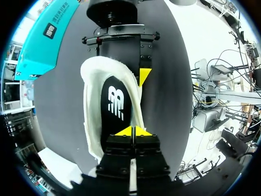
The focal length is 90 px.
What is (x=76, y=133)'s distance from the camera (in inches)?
8.13

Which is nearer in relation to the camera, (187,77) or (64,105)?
(187,77)

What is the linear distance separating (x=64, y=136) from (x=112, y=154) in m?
0.292

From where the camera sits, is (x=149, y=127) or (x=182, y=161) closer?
(x=149, y=127)

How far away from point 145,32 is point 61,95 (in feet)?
0.919

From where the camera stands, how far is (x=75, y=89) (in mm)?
197

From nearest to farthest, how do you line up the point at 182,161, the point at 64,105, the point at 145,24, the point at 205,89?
1. the point at 145,24
2. the point at 64,105
3. the point at 205,89
4. the point at 182,161

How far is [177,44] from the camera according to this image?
172 millimetres

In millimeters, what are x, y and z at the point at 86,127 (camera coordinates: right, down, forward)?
(-64, 43, 100)

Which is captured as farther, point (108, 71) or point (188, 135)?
point (188, 135)

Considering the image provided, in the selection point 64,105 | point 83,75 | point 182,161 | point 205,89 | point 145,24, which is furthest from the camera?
point 182,161

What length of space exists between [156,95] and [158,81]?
30 millimetres

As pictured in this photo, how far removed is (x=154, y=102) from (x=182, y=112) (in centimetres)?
7.8

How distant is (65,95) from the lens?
0.201m

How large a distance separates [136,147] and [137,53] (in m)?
0.183

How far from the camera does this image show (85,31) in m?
0.185

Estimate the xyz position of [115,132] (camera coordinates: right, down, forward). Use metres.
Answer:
(-0.032, 0.068, 0.148)

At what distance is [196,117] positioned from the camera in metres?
0.753

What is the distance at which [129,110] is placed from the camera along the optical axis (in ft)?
0.477

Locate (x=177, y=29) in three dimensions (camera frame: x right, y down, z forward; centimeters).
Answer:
(13.1, -19.6, 16.8)

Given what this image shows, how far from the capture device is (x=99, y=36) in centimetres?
12.1

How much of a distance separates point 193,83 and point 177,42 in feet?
2.670

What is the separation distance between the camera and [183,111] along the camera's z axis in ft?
0.596
